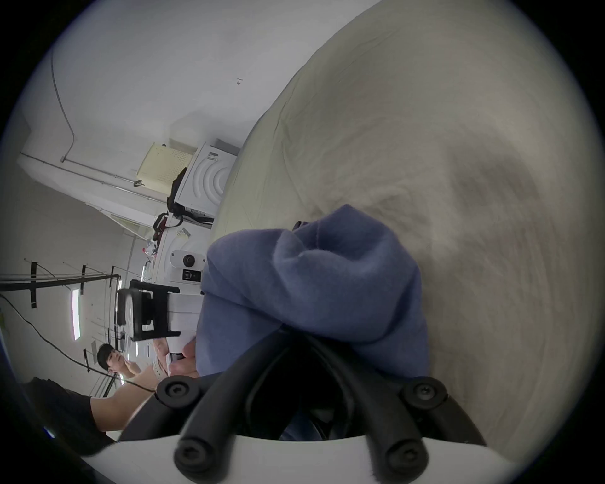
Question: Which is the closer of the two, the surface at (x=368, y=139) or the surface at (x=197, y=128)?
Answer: the surface at (x=368, y=139)

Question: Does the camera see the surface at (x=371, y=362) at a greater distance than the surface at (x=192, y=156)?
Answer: no

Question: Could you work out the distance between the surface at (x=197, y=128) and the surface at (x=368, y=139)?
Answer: 1.667 meters or so.

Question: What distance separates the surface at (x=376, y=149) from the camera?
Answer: Maybe 0.095 meters.

